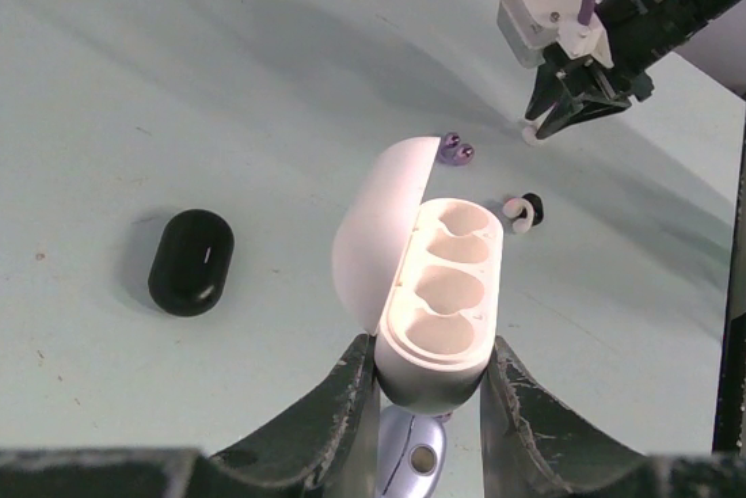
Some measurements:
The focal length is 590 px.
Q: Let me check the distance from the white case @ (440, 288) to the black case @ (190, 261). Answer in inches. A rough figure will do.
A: It comes to 9 inches.
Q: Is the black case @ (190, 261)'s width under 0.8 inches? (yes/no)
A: No
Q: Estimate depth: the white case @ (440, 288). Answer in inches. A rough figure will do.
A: About 5 inches from the camera.
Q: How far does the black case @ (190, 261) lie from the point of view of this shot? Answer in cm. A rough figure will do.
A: Roughly 33 centimeters from the viewpoint.
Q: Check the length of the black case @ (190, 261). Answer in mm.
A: I'd say 65 millimeters.
